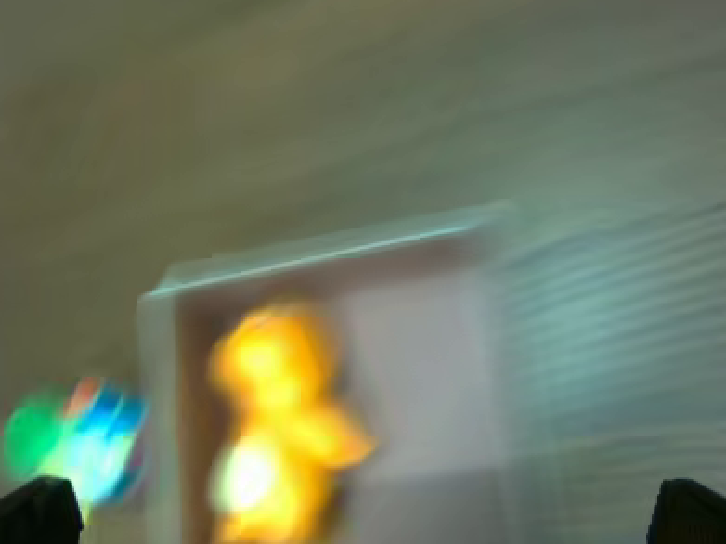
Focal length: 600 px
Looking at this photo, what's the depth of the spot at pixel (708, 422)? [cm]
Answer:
The depth is 32.9 cm.
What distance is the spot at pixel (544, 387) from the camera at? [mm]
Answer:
Estimated at 358 mm.
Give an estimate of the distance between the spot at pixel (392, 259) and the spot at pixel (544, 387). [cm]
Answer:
Approximately 12.1 cm.
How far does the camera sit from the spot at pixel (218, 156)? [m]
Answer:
Somewhere near 0.463 m.
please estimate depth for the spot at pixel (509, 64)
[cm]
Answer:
It's 40.7 cm away.
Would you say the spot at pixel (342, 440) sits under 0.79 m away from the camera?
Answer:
yep
